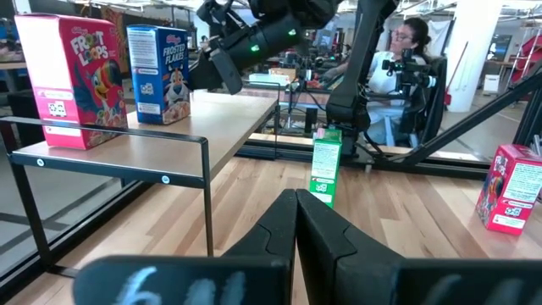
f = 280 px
Now find how far the spot at x=469, y=38 is from the spot at x=141, y=16. Report lengths in m. Just the number.
5.507
How far off is the spot at x=246, y=99 from whoever took this picture? Report lengths in m. Just the number.
0.572
Looking at this photo, what's the depth of the spot at x=469, y=38? Report lengths in m. Just the number.
4.359
